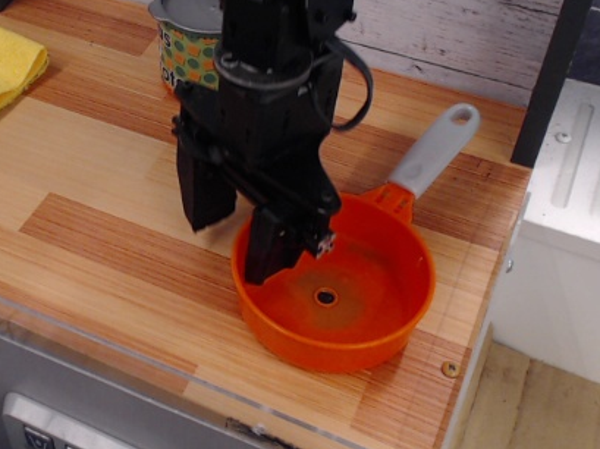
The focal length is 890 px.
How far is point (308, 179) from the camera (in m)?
0.369
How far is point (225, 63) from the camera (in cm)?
35.1
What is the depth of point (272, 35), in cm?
33.6
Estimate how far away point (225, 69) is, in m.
0.348
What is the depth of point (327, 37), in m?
0.349
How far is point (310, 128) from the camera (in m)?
0.383
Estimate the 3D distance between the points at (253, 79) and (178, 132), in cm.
9.3
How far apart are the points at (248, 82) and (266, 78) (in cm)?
0.7
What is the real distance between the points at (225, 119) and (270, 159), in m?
0.026
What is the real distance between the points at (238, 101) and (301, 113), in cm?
2.8
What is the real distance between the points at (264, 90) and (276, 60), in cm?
1.2
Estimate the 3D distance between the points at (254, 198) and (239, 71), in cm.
7.0
